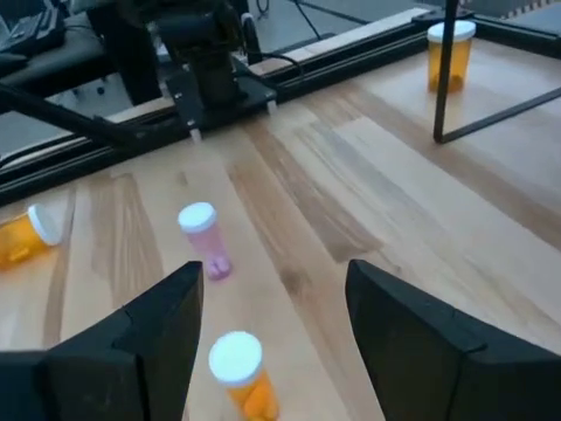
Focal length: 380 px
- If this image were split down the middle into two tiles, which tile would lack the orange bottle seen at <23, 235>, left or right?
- Right
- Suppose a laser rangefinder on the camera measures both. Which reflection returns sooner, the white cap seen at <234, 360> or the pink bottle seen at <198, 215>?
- The white cap
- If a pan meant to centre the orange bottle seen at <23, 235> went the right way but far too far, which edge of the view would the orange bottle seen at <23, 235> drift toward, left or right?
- Right
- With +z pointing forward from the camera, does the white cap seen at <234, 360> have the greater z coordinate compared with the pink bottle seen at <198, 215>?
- No
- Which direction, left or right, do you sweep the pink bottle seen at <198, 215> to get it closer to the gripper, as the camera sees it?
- Right
